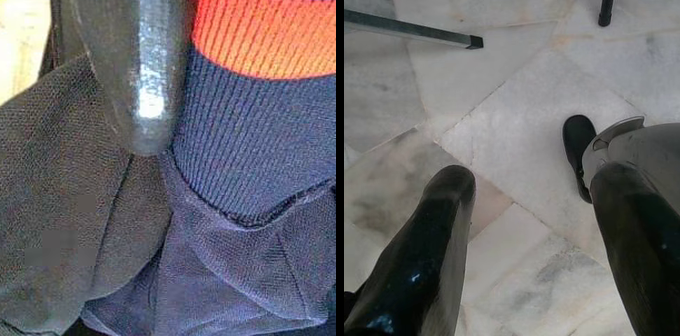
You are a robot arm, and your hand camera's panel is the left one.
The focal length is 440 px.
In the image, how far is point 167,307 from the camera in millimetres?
155

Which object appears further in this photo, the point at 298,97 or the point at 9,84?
the point at 9,84

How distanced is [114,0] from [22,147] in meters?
0.064

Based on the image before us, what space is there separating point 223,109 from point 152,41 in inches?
0.58

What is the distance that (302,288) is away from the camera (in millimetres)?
138

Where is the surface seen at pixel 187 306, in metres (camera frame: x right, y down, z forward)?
(0.007, 0.049, 0.153)

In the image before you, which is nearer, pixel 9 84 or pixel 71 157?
pixel 71 157

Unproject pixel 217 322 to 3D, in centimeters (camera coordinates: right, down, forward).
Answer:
(1.8, 5.6, 15.8)

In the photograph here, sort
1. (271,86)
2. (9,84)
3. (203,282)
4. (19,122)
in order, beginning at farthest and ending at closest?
(9,84)
(203,282)
(19,122)
(271,86)

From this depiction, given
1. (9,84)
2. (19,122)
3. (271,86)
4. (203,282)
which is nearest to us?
(271,86)

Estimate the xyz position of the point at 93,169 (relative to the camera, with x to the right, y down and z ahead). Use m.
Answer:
(-0.021, 0.001, 0.124)

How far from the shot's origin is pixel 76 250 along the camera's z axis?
0.426 feet

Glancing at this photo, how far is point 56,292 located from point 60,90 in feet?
0.196

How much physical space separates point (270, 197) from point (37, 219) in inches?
2.64

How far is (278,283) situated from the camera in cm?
13.1

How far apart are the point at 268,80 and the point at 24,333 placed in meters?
0.106

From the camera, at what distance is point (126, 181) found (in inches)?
5.06

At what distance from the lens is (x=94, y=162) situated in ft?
0.402

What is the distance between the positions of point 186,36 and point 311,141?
2.7cm

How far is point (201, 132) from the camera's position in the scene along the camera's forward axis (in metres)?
0.072

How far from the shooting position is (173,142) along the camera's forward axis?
80mm

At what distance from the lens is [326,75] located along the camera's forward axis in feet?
0.204

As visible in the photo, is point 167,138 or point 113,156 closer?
point 167,138
